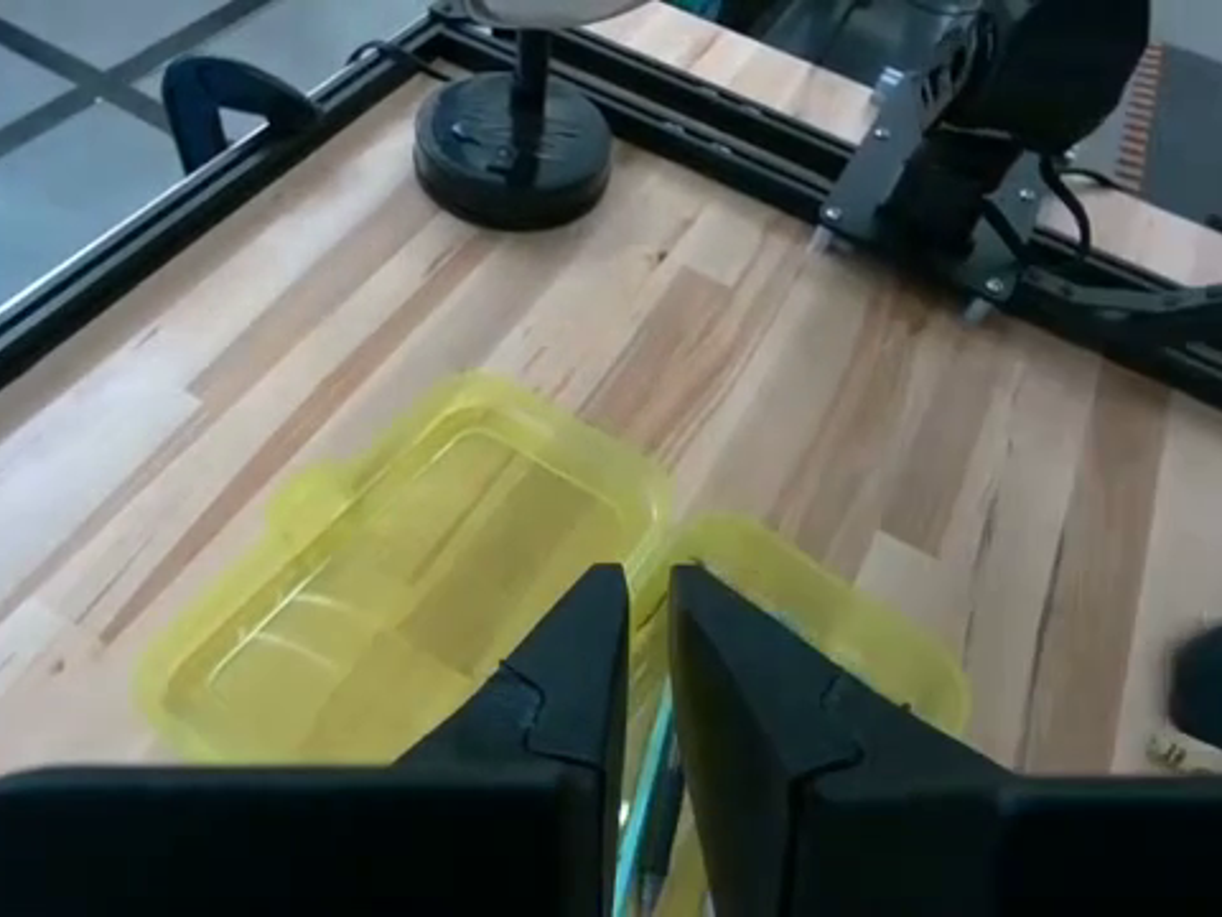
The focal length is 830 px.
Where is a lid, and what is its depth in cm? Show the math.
Pixel: (431, 543)
Edge pixels: (173, 743), (596, 434)
Size in the image = √((596 − 173)² + (743 − 434)²) = 524 px
True size ≈ 23.6 cm
Distance = focal length × true size ÷ size in the image = 830 × 23.6 ÷ 524 = 37.4 cm
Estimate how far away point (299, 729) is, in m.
0.333
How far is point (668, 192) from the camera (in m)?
0.547
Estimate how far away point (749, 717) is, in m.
0.072
